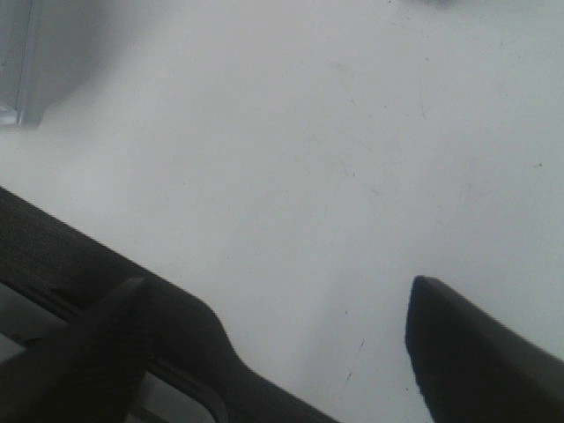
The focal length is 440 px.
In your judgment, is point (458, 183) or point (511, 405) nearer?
point (511, 405)

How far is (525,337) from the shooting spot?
32.4 cm

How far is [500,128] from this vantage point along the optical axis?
0.366m

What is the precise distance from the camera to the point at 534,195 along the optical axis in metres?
0.351

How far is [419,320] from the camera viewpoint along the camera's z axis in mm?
114

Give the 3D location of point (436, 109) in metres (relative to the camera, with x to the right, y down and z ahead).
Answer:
(0.129, -0.071, 0.370)

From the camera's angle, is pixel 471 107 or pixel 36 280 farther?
pixel 36 280

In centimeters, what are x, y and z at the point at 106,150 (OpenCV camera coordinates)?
(-14.3, -3.6, 36.1)

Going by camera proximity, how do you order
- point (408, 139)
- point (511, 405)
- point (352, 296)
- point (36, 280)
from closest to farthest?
point (511, 405), point (352, 296), point (408, 139), point (36, 280)

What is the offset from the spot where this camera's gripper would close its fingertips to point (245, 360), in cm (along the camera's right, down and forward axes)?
(-2.7, 9.0, 20.2)

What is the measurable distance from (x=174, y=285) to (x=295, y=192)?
11.8 cm

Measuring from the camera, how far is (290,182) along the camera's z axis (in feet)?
1.162

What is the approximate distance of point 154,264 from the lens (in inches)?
13.35

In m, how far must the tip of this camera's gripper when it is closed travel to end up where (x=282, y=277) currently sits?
0.218

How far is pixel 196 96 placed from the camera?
0.373 meters

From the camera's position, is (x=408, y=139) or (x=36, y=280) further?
(x=36, y=280)

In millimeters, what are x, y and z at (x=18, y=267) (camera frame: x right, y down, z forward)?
(-451, 124, 764)

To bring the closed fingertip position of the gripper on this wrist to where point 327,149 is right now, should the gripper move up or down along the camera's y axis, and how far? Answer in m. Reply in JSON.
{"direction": "up", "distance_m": 0.069}

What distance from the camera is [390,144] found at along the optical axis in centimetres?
36.2

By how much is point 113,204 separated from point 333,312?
191mm

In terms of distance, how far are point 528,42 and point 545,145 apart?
9.6cm

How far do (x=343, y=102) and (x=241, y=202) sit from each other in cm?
12.1

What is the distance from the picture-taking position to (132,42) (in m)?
0.386

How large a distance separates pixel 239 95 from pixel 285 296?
0.170 meters

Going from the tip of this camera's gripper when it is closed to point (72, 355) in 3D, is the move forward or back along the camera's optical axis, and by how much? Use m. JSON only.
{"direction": "back", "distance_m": 0.042}

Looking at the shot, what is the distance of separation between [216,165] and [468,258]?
0.687 ft

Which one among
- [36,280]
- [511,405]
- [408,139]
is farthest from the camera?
[36,280]
